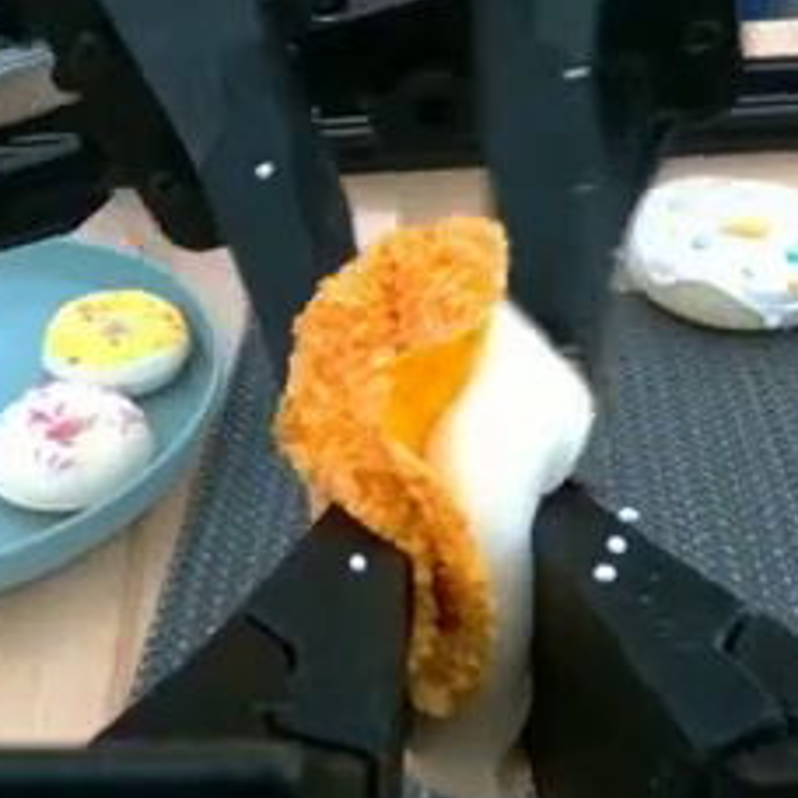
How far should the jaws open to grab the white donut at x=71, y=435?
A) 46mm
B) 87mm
A) 46mm

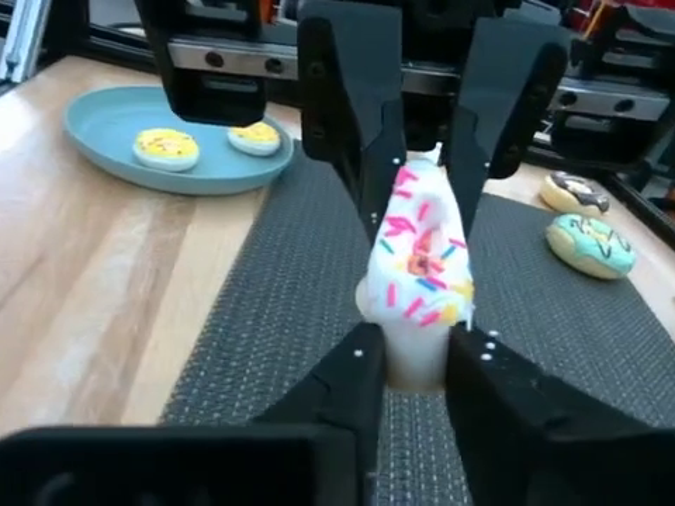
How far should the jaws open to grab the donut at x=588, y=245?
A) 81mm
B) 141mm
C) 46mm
A) 81mm

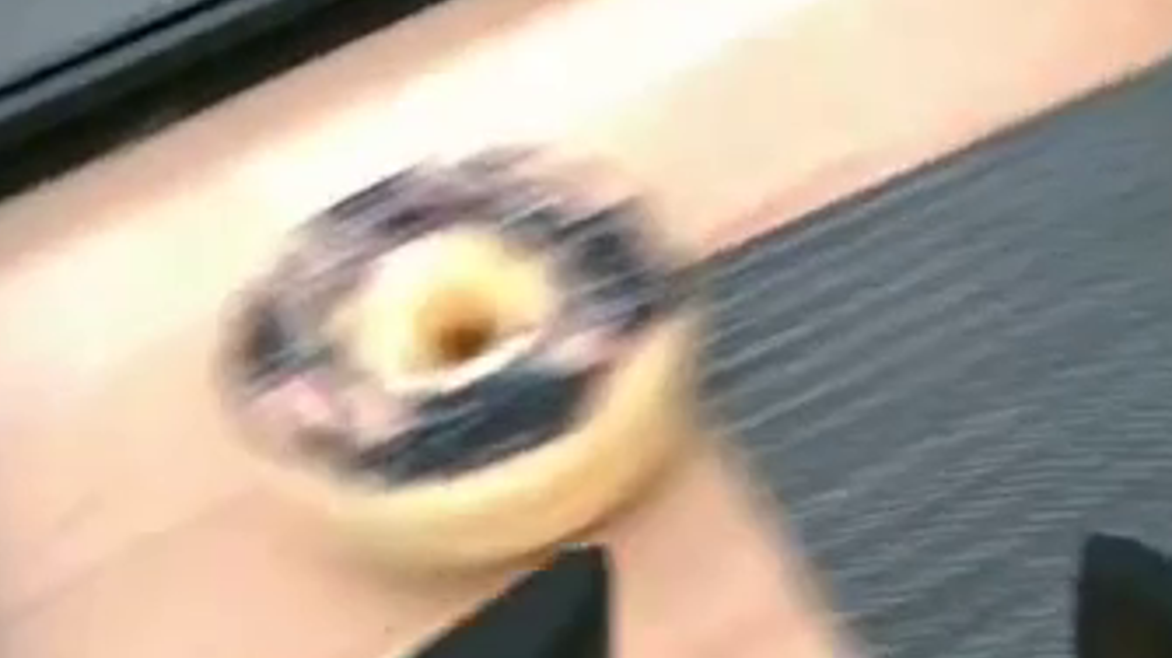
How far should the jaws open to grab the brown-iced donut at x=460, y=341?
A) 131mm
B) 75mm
B) 75mm

